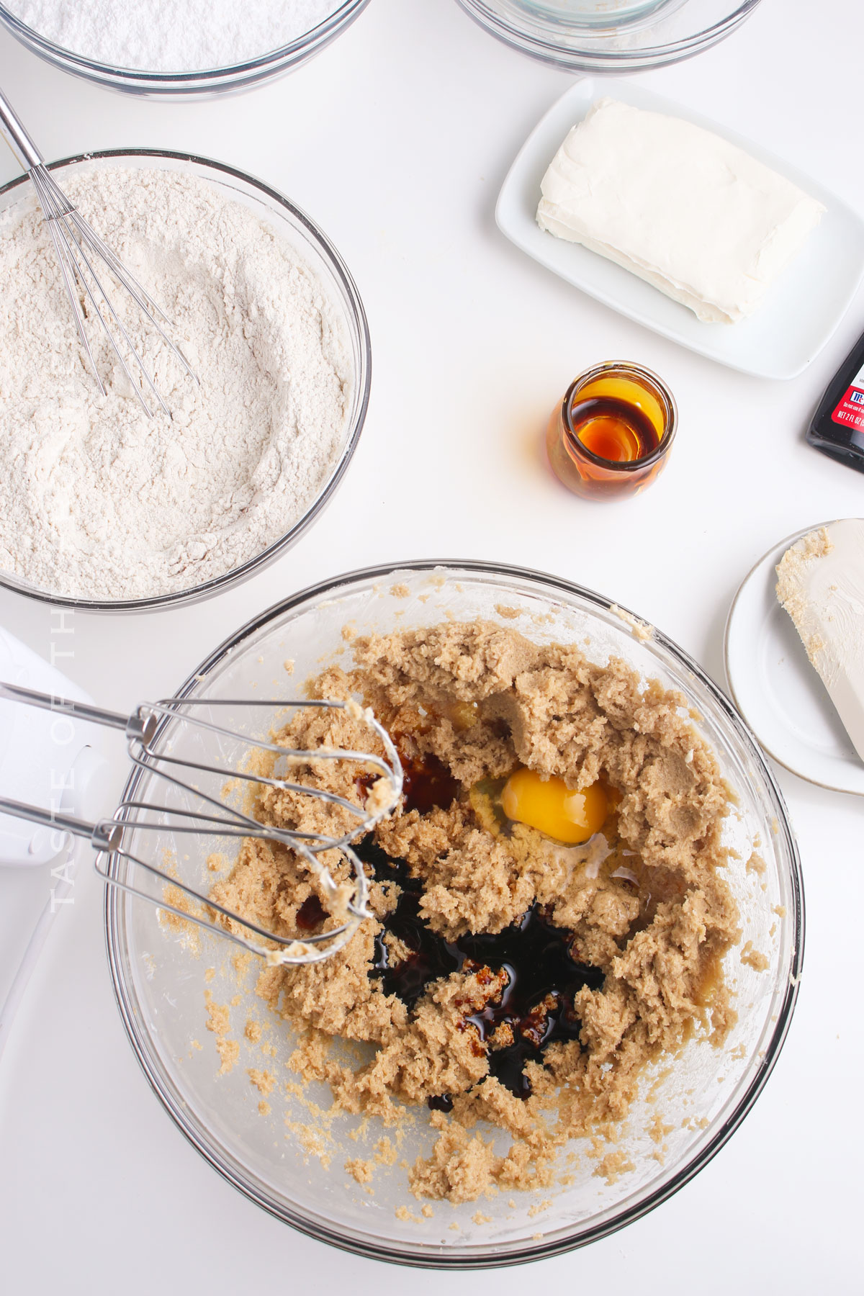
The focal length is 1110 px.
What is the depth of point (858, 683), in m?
0.450
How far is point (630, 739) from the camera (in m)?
0.408
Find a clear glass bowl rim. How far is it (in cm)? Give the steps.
Location: (477, 1253)
Endpoints: (456, 1269), (497, 564)
Size in pixels = sqrt((497 - 456)^2 + (1269 - 564)^2) = 706 px
Real size ≈ 25.1 cm
Depth = focal length * real size / size in pixels = 1110 * 25.1 / 706 = 39.5 cm
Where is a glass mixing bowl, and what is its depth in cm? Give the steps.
Location: (291, 1122)
Endpoints: (333, 1242), (577, 589)
Size in pixels = sqrt((577 - 333)^2 + (1242 - 589)^2) = 697 px
Real size ≈ 25.8 cm
Depth = focal length * real size / size in pixels = 1110 * 25.8 / 697 = 41.1 cm
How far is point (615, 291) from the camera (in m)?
0.472
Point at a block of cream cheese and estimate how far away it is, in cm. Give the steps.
Location: (675, 207)
Endpoints: (556, 153), (792, 257)
Size in pixels = sqrt((792 - 556)^2 + (257 - 153)^2) = 258 px
Real size ≈ 10.6 cm
Depth = focal length * real size / size in pixels = 1110 * 10.6 / 258 = 45.6 cm
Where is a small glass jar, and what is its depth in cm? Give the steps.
Location: (612, 430)
Endpoints: (574, 494), (648, 369)
Size in pixels = sqrt((648 - 574)^2 + (494 - 369)^2) = 145 px
Real size ≈ 5.9 cm
Depth = focal length * real size / size in pixels = 1110 * 5.9 / 145 = 45.2 cm
